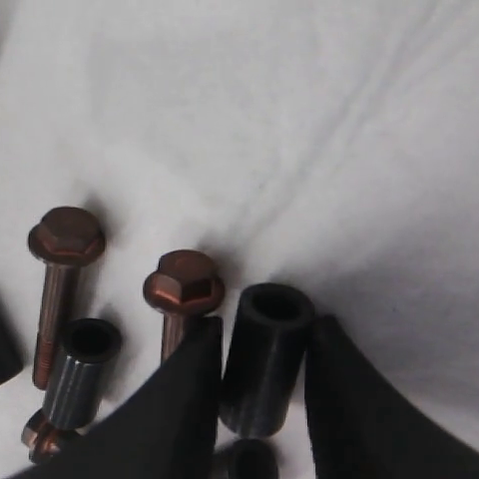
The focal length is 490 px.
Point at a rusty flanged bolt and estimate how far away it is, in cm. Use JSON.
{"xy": [186, 288], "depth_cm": 11.7}
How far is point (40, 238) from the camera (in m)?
0.136
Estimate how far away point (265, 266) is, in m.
0.123
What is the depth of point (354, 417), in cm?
8.1
